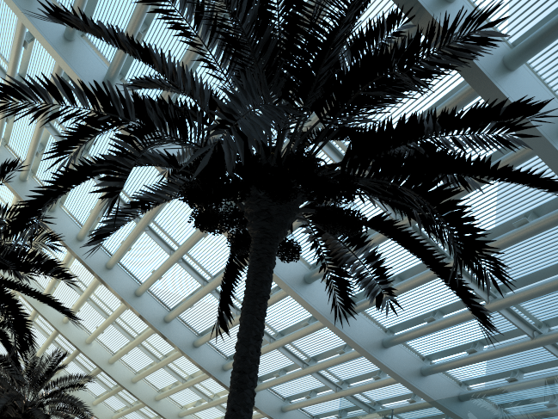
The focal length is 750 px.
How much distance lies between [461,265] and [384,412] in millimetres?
1439

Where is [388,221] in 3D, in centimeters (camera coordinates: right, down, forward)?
(105, 12, 731)

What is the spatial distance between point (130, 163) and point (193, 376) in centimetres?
1666

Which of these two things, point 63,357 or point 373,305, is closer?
point 373,305

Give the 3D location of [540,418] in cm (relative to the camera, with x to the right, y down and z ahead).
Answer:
(167, 132, 466)

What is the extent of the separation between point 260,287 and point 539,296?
17.7ft

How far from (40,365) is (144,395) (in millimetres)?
3360

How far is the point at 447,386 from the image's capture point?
1395cm

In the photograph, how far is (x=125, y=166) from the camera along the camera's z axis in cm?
545

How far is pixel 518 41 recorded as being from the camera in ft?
27.7

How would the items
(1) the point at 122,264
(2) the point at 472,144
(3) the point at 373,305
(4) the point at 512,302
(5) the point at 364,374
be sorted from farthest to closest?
1. (1) the point at 122,264
2. (5) the point at 364,374
3. (3) the point at 373,305
4. (4) the point at 512,302
5. (2) the point at 472,144

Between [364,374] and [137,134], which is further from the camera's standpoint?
[364,374]

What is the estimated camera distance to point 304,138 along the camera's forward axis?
8.03 metres

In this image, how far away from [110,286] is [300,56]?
12861 mm

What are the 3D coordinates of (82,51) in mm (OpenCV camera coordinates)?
(-3289, -2607, 13094)

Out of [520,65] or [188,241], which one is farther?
[188,241]

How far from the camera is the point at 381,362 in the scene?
13502 millimetres

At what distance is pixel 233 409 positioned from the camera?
6.18 m

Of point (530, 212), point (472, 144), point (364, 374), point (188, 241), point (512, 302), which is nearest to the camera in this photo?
point (472, 144)

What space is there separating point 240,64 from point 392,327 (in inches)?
334

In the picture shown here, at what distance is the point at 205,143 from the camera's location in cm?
656

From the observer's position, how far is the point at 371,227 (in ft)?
24.9

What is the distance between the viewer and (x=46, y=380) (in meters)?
24.4
